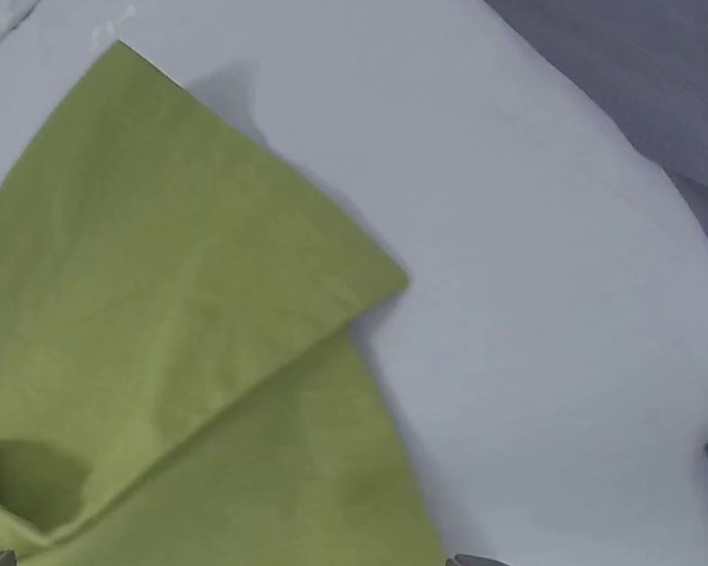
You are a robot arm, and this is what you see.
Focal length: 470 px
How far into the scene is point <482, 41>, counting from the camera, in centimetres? Depth: 19.4 centimetres.
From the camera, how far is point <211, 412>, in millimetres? That's 142 millimetres.
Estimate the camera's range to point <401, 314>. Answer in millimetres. 157 millimetres, roughly.
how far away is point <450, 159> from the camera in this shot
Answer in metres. It's about 0.176 metres away.
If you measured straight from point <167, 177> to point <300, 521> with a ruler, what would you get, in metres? About 0.164 metres, straight-line.
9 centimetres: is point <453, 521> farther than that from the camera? Yep.
